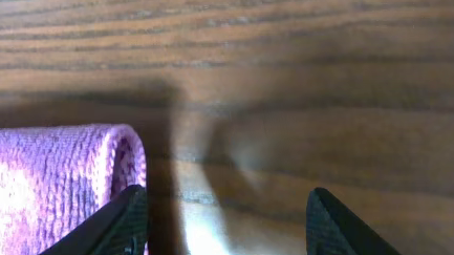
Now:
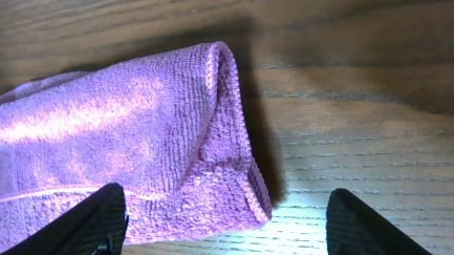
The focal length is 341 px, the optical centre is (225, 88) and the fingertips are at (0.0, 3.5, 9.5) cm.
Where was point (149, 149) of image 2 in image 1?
out of view
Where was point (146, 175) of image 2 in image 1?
out of view
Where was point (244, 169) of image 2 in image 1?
out of view
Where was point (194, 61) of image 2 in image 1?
[78, 154]
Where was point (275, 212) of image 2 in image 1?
out of view
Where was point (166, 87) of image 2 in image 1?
[31, 188]
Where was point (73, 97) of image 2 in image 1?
out of view
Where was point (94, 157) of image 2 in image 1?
out of view
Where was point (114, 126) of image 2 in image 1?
out of view
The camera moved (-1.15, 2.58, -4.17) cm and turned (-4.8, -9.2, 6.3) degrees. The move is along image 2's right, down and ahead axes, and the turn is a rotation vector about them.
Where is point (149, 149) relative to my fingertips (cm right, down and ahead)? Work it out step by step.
In image 1: out of view, so can't triangulate
Depth: about 16.8 cm
Right of the camera = (x - centre x) * depth / focal length = (149 - 225) * 16.8 / 341 = -3.7 cm
Down from the camera = (y - centre y) * depth / focal length = (149 - 88) * 16.8 / 341 = 3.0 cm
From the fingertips = (right, down, depth) - fingertips = (-3.7, 3.0, 16.8) - (0.0, 3.5, 9.5) = (-3.7, -0.5, 7.3) cm
Between the fingers? no
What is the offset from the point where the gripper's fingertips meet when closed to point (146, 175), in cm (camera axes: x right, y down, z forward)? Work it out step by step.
In image 1: out of view, so can't triangulate
Depth: about 16.7 cm
Right of the camera = (x - centre x) * depth / focal length = (146 - 225) * 16.7 / 341 = -3.9 cm
Down from the camera = (y - centre y) * depth / focal length = (175 - 88) * 16.7 / 341 = 4.3 cm
From the fingertips = (right, down, depth) - fingertips = (-3.9, 4.3, 16.7) - (0.0, 3.5, 9.5) = (-3.9, 0.8, 7.2) cm
Between the fingers? no
